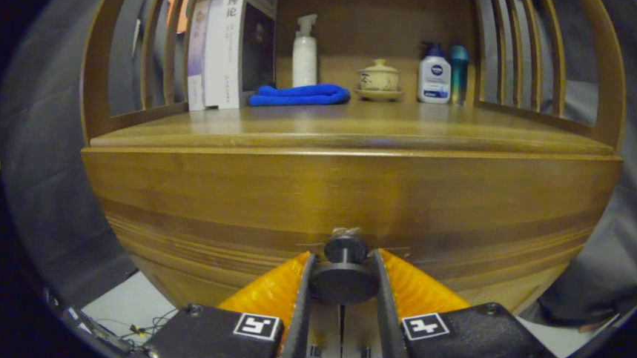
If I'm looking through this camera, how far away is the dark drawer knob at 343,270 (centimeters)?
It's 10.7 cm away.

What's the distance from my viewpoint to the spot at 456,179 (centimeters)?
The depth is 11.4 cm.

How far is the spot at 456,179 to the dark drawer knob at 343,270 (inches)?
Roughly 3.2 in in a straight line.

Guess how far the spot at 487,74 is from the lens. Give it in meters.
0.338 m.

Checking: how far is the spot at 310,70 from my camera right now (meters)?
Roughly 0.389 m.

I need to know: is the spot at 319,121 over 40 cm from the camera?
no

